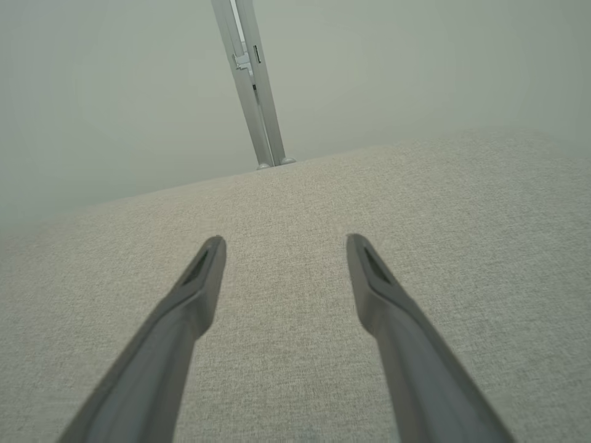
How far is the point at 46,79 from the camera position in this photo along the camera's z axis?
2.064 feet

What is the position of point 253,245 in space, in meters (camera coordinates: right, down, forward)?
(-0.042, 0.023, 0.296)

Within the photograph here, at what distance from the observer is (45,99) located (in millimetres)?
653

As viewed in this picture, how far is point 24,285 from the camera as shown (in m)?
0.312

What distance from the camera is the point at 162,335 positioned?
67 millimetres

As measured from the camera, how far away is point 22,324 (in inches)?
10.38

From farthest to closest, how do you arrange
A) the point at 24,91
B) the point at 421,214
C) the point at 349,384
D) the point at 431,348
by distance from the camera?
the point at 24,91 → the point at 421,214 → the point at 349,384 → the point at 431,348

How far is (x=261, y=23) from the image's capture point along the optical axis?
0.616 meters

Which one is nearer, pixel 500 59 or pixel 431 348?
pixel 431 348

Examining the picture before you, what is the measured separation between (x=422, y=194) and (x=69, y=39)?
758 millimetres

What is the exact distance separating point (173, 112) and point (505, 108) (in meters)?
0.795

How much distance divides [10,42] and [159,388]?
0.892 m

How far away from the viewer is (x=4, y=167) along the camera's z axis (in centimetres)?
73.2

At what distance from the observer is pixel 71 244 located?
0.368 m

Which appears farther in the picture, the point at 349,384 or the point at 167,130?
the point at 167,130

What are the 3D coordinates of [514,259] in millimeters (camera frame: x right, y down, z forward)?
(165, 29, 238)

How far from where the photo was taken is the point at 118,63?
2.057ft

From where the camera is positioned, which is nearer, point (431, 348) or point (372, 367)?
point (431, 348)

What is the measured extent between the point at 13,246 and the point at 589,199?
0.687 m

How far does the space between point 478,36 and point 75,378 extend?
875mm

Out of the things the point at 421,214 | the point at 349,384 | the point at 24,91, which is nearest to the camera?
the point at 349,384

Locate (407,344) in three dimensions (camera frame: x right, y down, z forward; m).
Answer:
(0.026, 0.028, 0.071)

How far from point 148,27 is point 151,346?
2.416ft
